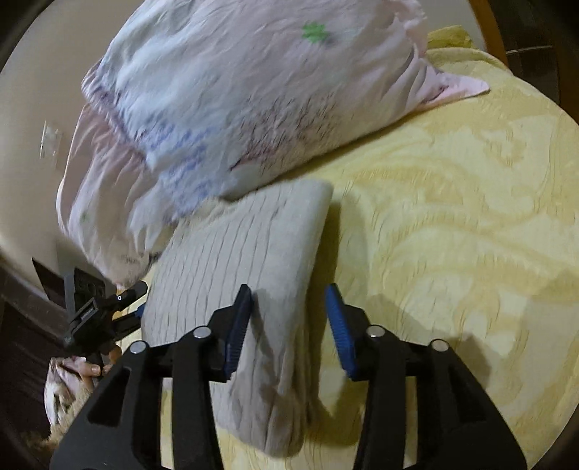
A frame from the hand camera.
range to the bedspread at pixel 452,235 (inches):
4.8
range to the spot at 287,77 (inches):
6.6
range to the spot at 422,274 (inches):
4.9
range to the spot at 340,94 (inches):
6.9
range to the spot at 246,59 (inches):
6.2
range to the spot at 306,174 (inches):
10.0
